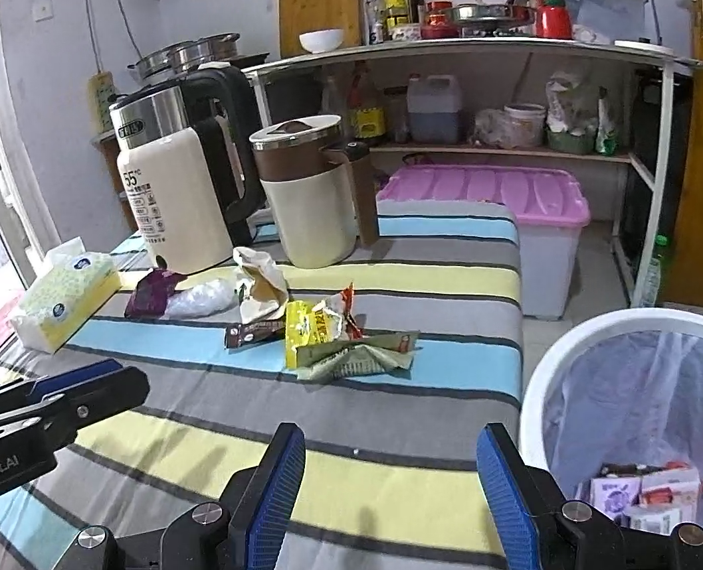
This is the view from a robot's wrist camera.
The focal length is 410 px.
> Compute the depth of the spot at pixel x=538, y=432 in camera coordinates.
About 194 mm
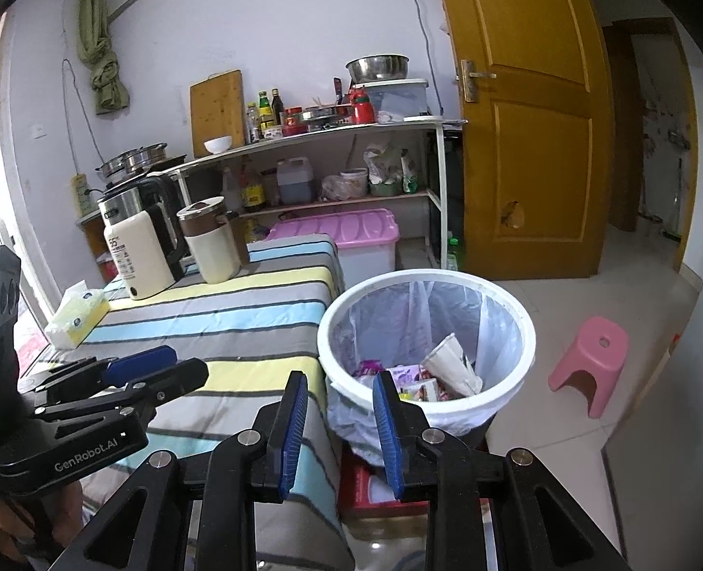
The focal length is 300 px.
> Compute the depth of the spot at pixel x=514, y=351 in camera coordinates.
About 296 mm
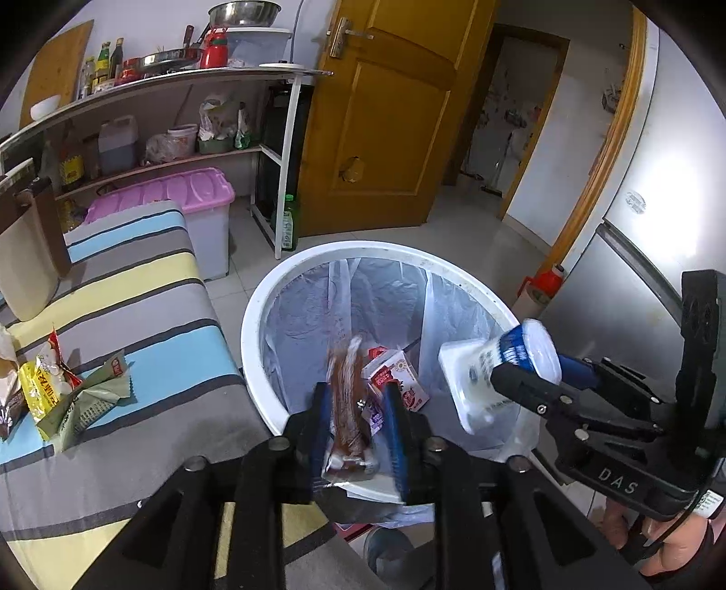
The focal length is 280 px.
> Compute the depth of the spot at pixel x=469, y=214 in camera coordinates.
About 2064 mm
